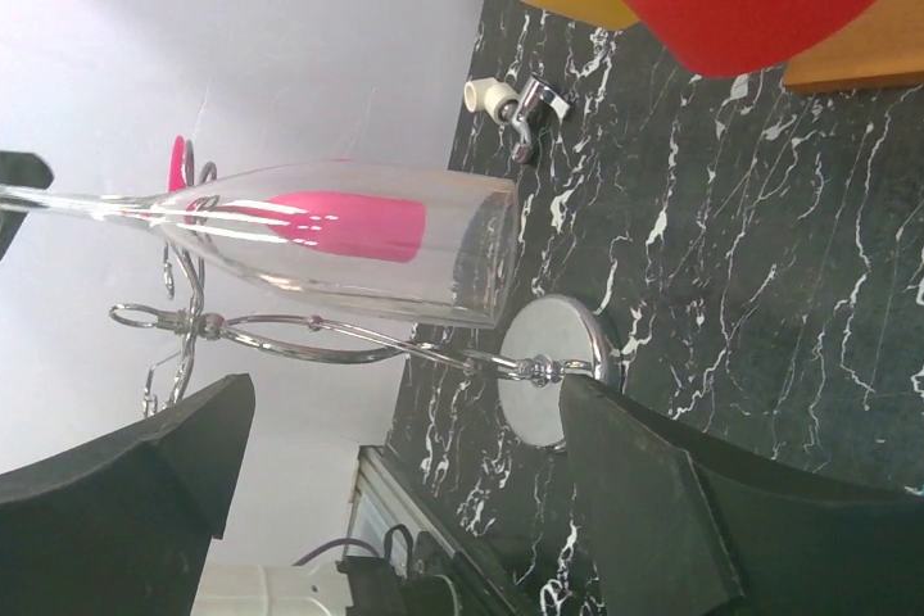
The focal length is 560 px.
The wooden block near column 893, row 50 sits 0.338 m from the gripper's fingertips.
